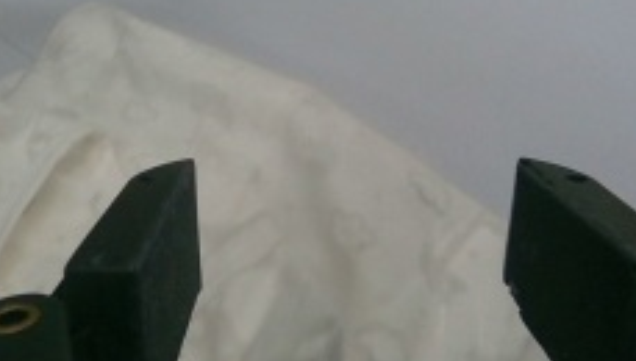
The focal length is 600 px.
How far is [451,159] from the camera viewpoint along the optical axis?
0.800 ft

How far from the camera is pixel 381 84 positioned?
0.276 metres

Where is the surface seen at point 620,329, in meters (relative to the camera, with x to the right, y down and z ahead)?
(0.037, 0.018, 0.074)

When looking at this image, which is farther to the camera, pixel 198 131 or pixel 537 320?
pixel 198 131

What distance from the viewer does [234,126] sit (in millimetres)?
258

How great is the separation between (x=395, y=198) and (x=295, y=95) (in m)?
0.071

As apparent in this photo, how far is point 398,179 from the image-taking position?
0.233 m

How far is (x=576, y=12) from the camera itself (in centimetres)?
31.2

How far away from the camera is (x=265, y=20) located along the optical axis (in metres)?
0.319

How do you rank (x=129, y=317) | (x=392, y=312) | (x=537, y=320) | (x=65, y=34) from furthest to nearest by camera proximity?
1. (x=65, y=34)
2. (x=392, y=312)
3. (x=537, y=320)
4. (x=129, y=317)

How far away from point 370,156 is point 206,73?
92 millimetres

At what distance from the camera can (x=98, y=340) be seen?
2.79 inches

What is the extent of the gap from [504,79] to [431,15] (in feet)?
0.198

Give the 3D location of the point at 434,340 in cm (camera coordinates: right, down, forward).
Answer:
(3.7, 5.1, 19.5)

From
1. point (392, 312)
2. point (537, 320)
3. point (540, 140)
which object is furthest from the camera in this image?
point (540, 140)

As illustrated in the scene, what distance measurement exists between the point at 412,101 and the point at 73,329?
0.216 meters

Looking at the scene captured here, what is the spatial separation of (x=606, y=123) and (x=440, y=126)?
70 mm

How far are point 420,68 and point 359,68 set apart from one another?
1.13 inches

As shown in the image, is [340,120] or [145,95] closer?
[340,120]

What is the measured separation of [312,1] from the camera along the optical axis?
328 mm

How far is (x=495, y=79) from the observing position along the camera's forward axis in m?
0.279

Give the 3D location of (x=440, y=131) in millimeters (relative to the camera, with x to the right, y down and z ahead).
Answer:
(51, -21, 255)

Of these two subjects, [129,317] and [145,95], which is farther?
[145,95]
